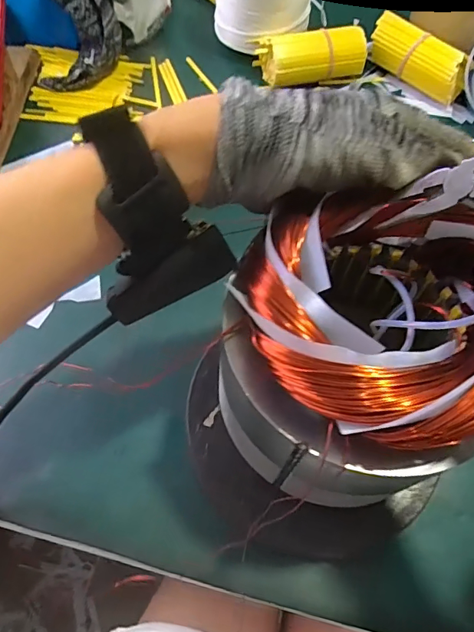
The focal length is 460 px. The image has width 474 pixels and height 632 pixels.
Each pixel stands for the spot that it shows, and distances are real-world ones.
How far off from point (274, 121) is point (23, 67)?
0.474 m

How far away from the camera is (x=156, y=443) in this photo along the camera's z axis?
361mm

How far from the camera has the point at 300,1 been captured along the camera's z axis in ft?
1.761

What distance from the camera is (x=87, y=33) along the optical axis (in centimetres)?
52.0

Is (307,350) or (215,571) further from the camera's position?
(215,571)

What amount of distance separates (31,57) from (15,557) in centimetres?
91.5

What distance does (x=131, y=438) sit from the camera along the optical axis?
0.363 metres

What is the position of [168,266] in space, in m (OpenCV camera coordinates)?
(-0.035, -0.025, 0.235)

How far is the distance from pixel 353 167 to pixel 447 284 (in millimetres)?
96

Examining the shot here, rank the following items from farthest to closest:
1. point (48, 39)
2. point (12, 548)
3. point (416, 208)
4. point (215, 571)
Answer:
point (12, 548) > point (48, 39) > point (215, 571) > point (416, 208)

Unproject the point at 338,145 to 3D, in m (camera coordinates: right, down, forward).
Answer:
(0.043, -0.073, 0.195)

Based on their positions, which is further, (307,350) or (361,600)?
(361,600)

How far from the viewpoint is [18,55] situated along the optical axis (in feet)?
1.760

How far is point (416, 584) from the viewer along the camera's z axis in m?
0.317

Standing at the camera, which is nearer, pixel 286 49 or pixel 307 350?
pixel 307 350

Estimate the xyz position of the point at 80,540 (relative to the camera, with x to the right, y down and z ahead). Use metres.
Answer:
(-0.115, 0.165, 0.336)

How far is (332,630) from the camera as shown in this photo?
1.549 feet

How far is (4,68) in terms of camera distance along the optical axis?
1.621 feet

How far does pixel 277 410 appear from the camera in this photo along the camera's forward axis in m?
0.228

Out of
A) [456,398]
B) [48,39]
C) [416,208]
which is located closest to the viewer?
[456,398]

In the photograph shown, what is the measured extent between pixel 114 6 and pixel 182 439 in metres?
0.518

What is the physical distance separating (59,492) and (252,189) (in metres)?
0.276

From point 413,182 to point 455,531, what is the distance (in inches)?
10.40
